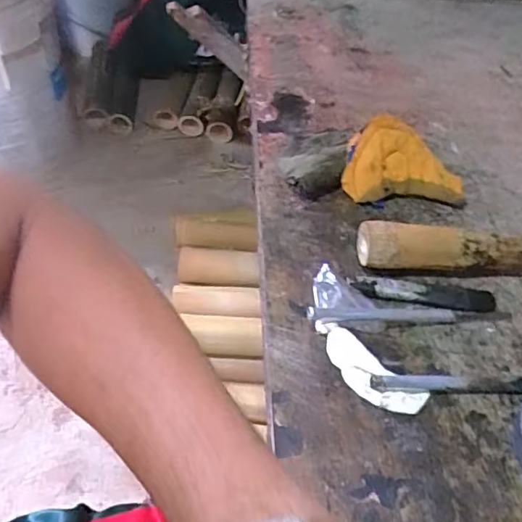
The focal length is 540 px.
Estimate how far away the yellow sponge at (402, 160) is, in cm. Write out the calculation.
Edge pixels: (340, 178), (460, 178)
Actual size ~ 15.3 cm
Size in pixels = 460 - 340 = 120 px
Depth = focal length * actual size / size in pixels = 540 * 15.3 / 120 = 68.8 cm
